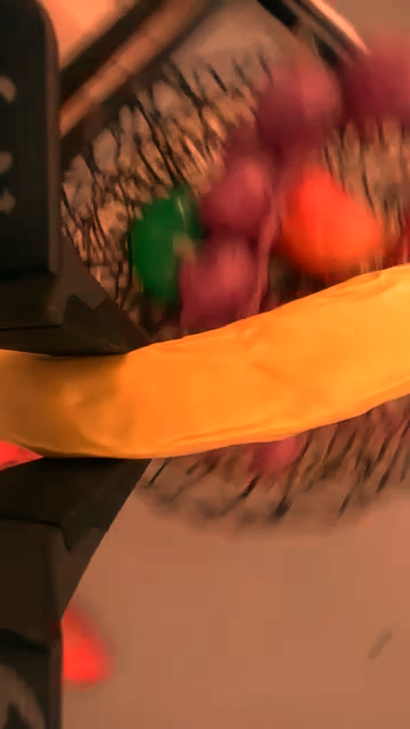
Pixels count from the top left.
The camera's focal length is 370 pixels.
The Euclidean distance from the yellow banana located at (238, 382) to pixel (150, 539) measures 305 mm.
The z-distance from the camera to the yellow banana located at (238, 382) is 82 mm.
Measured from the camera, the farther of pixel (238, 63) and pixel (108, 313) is pixel (238, 63).
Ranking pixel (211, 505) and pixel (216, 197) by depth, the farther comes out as pixel (211, 505).
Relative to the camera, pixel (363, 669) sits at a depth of 314 mm.
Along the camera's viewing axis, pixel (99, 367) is 85 mm out.
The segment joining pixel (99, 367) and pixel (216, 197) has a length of 201 mm.
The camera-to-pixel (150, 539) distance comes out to 339 mm.
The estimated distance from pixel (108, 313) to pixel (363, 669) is 394 mm.
